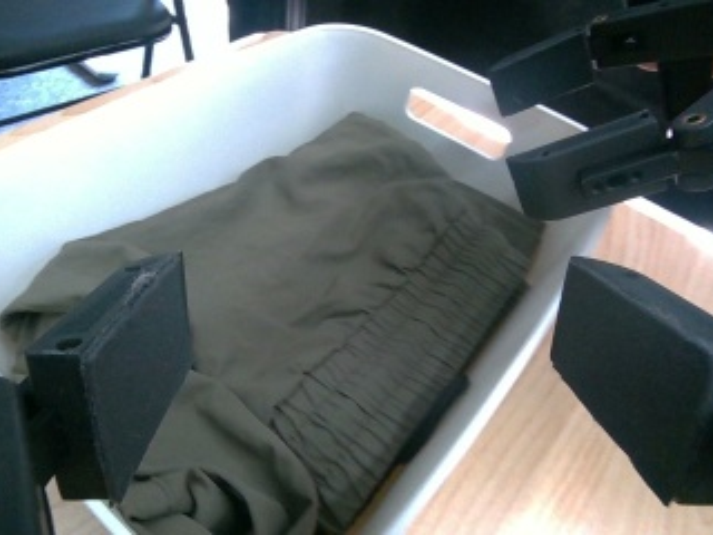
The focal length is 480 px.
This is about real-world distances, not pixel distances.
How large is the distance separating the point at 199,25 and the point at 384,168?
1409 millimetres

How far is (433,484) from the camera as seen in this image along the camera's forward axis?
0.129 meters

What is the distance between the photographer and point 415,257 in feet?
0.851

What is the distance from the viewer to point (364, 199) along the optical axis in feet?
0.941

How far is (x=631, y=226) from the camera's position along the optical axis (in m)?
0.368

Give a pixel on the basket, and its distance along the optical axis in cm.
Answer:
[79,154], 20.6 cm

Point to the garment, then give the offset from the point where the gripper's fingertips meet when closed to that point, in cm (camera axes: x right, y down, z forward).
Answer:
(335, 257), offset (-1.5, -1.2, 15.5)

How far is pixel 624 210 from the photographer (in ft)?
1.244

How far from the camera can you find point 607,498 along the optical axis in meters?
0.233

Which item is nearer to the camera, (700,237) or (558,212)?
(558,212)

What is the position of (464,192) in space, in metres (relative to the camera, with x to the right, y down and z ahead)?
(0.066, -0.046, 0.304)

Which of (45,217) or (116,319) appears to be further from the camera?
(45,217)

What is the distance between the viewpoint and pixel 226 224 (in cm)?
27.3

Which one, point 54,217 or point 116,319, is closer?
point 116,319

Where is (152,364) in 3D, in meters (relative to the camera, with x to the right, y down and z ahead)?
(-0.034, 0.016, 0.077)

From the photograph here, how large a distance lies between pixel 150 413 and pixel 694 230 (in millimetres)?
418

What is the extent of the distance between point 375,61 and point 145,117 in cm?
15.4

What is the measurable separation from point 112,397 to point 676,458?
0.081 meters

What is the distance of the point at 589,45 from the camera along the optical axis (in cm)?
19.9
